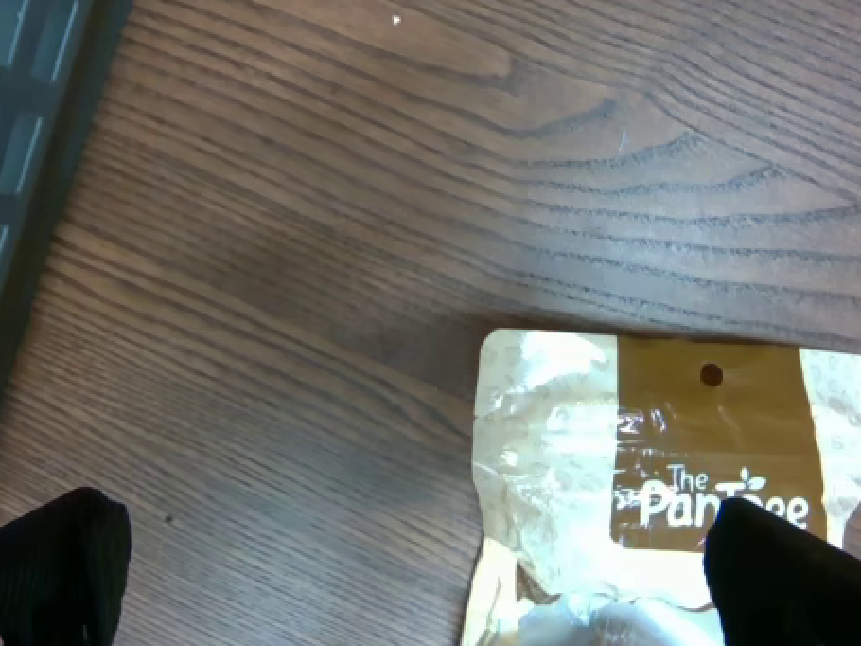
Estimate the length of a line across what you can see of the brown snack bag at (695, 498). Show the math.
True size ≈ 13.0 cm
Opposite edges: (476, 486), (854, 507)
Apparent size = √((854 - 476)² + (507 - 486)²) = 379 px
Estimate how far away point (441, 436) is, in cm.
24.0
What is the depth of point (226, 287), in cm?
24.0
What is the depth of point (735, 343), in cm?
22.6
